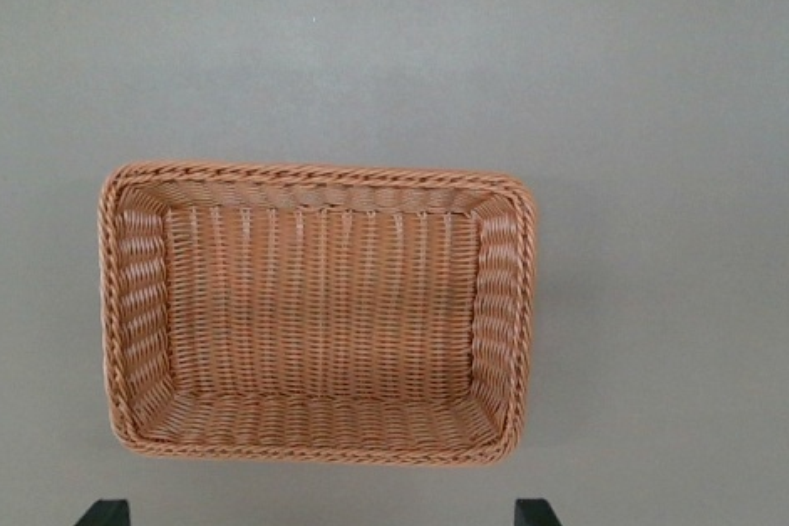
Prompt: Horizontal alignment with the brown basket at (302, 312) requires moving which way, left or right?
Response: left

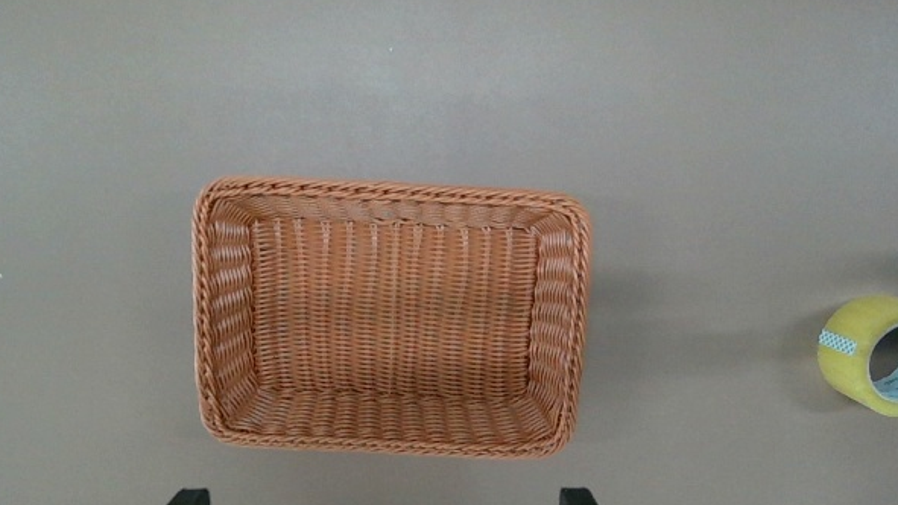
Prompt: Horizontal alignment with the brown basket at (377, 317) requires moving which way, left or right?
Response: left

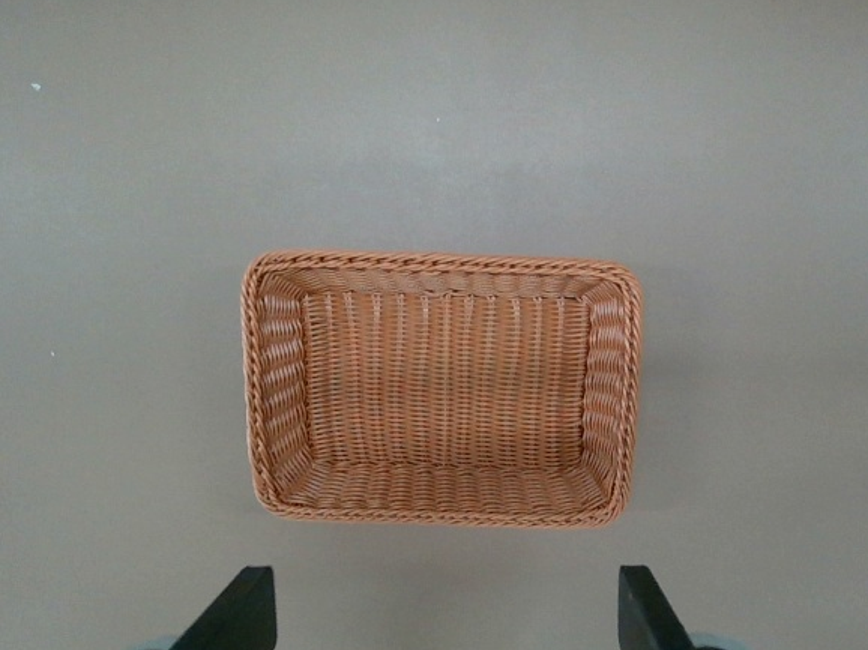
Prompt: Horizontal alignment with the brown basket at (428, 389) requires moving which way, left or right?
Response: left

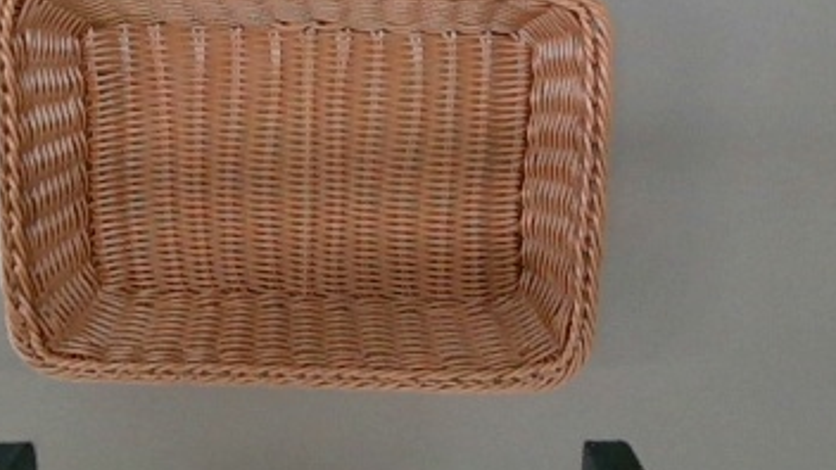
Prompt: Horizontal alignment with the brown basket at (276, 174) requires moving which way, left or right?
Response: left

